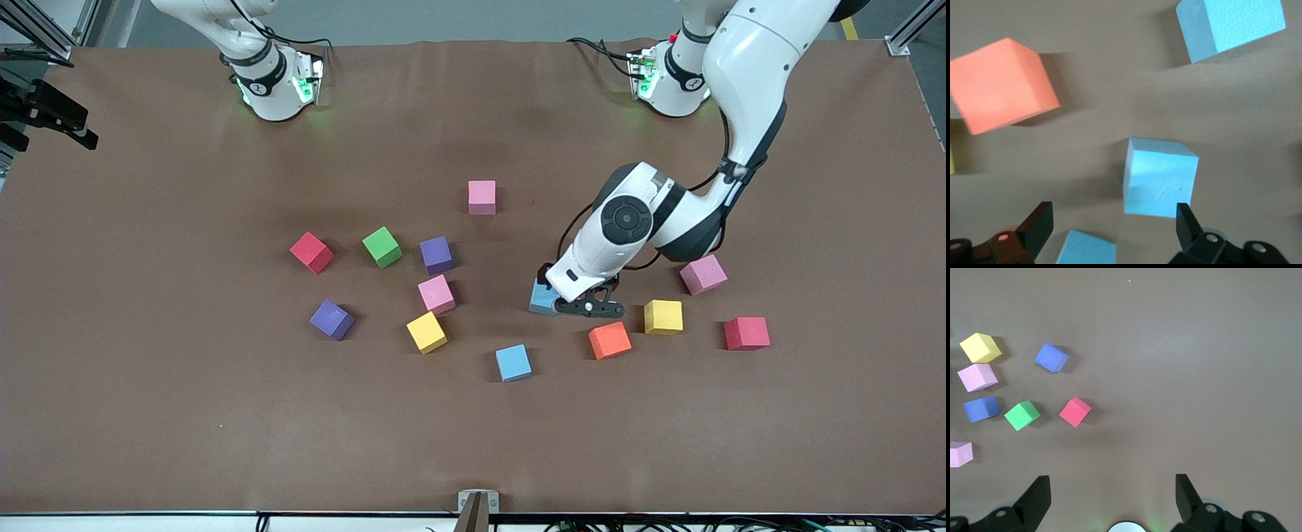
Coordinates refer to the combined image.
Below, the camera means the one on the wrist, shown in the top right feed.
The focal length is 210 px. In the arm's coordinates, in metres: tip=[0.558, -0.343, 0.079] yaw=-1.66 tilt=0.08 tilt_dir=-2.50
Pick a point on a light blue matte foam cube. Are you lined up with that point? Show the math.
Light blue matte foam cube: at (1159, 176)
Going straight down, the gripper lands at: (1115, 176)
Gap right in the image ≈ 0.042 m
Gap up in the image ≈ 0.017 m
Image right, in the arm's axes = (cos(yaw), sin(yaw)) = (cos(-1.66), sin(-1.66)) = (-0.089, -0.996)
Image up, in the arm's axes = (-sin(yaw), cos(yaw)) = (0.996, -0.089)
Move = gap right × image right + gap up × image up = 0.042 × (-0.089, -0.996) + 0.017 × (0.996, -0.089) = (0.013, -0.043) m
Goal = tip + move = (0.558, -0.343) + (0.013, -0.043) = (0.571, -0.386) m
Distance to move = √(0.013² + (-0.043)²) = 0.045 m
Lined up (within 0.02 m)? 0.045 ≥ 0.02, so no
